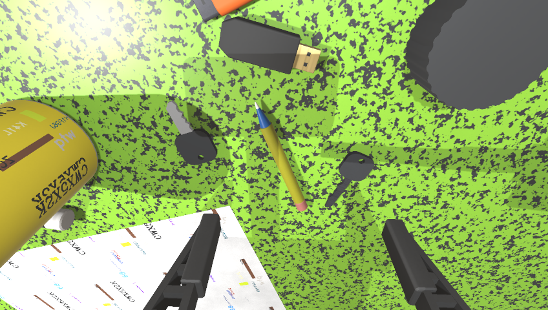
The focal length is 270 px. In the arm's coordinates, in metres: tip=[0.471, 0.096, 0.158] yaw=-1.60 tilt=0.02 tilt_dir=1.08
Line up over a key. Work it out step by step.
Key: at (351, 173)
Spot straight below the gripper: (297, 146)
Gap right in the picture ≈ 0.038 m
Gap up in the picture ≈ -0.017 m
Picture right, in the arm's axes = (cos(yaw), sin(yaw)) = (cos(-1.60), sin(-1.60)) = (-0.029, -1.000)
Picture up, in the arm's axes = (-sin(yaw), cos(yaw)) = (1.000, -0.029)
Move = gap right · picture right + gap up · picture up = 0.038 · (-0.029, -1.000) + (-0.017) · (1.000, -0.029) = (-0.018, -0.038) m
Goal = tip + move = (0.471, 0.096) + (-0.018, -0.038) = (0.453, 0.058) m
Length of the move = √((-0.018)² + (-0.038)²) = 0.042 m
Already lined up (within 0.02 m)? 0.042 ≥ 0.02, so no
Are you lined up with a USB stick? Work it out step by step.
USB stick: at (266, 46)
Spot straight below the gripper: (297, 146)
Gap right in the picture ≈ -0.019 m
Gap up in the picture ≈ 0.063 m
Picture right, in the arm's axes = (cos(yaw), sin(yaw)) = (cos(-1.60), sin(-1.60)) = (-0.029, -1.000)
Picture up, in the arm's axes = (-sin(yaw), cos(yaw)) = (1.000, -0.029)
Move = gap right · picture right + gap up · picture up = -0.019 · (-0.029, -1.000) + 0.063 · (1.000, -0.029) = (0.064, 0.017) m
Goal = tip + move = (0.471, 0.096) + (0.064, 0.017) = (0.535, 0.113) m
Length of the move = √(0.064² + 0.017²) = 0.066 m
Lined up (within 0.02 m)? 0.066 ≥ 0.02, so no
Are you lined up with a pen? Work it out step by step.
Pen: at (281, 159)
Spot straight below the gripper: (297, 146)
Gap right in the picture ≈ -0.010 m
Gap up in the picture ≈ -0.005 m
Picture right, in the arm's axes = (cos(yaw), sin(yaw)) = (cos(-1.60), sin(-1.60)) = (-0.029, -1.000)
Picture up, in the arm's axes = (-sin(yaw), cos(yaw)) = (1.000, -0.029)
Move = gap right · picture right + gap up · picture up = -0.010 · (-0.029, -1.000) + (-0.005) · (1.000, -0.029) = (-0.005, 0.010) m
Goal = tip + move = (0.471, 0.096) + (-0.005, 0.010) = (0.466, 0.106) m
Length of the move = √((-0.005)² + 0.010²) = 0.011 m
Lined up (within 0.02 m)? 0.011 < 0.02, so yes
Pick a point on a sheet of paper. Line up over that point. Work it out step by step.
Sheet of paper: at (136, 269)
Spot straight below the gripper: (297, 146)
Gap right in the picture ≈ -0.143 m
Gap up in the picture ≈ -0.141 m
Picture right, in the arm's axes = (cos(yaw), sin(yaw)) = (cos(-1.60), sin(-1.60)) = (-0.029, -1.000)
Picture up, in the arm's axes = (-sin(yaw), cos(yaw)) = (1.000, -0.029)
Move = gap right · picture right + gap up · picture up = -0.143 · (-0.029, -1.000) + (-0.141) · (1.000, -0.029) = (-0.137, 0.147) m
Goal = tip + move = (0.471, 0.096) + (-0.137, 0.147) = (0.334, 0.243) m
Length of the move = √((-0.137)² + 0.147²) = 0.201 m
Already lined up (within 0.02 m)? 0.201 ≥ 0.02, so no
